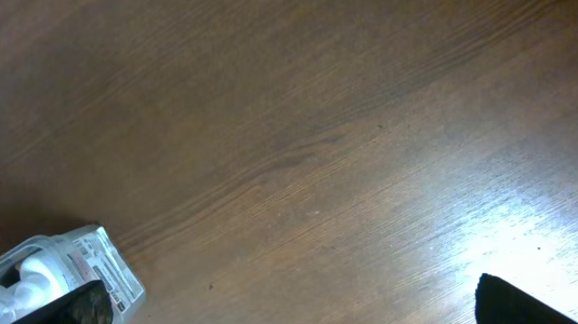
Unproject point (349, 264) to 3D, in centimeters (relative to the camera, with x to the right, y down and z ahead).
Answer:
(6.9, 11.7, 40.0)

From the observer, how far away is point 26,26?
391 millimetres

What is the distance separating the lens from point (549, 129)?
1.235ft

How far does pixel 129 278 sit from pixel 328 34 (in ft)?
1.154

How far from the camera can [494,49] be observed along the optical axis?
37.1cm

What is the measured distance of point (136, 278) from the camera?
1.355ft

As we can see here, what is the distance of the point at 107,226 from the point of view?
1.340 feet

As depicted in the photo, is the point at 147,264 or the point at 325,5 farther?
the point at 147,264

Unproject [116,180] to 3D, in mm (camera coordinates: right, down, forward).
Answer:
(-201, 22, 403)

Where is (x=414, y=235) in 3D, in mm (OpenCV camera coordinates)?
(140, 83, 394)

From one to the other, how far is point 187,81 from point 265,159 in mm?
122

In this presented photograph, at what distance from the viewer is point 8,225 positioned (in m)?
0.414

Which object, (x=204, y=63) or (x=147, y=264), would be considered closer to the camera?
(x=204, y=63)

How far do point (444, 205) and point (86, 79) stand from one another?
0.426 meters

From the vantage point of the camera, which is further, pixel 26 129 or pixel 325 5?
pixel 26 129

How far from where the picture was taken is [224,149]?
393 mm

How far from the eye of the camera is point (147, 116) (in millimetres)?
394

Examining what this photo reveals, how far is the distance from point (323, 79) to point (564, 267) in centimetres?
33.8

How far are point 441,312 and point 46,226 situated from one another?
47.9 cm

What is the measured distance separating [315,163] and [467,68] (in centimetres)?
18.7

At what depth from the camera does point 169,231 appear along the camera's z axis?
15.97 inches
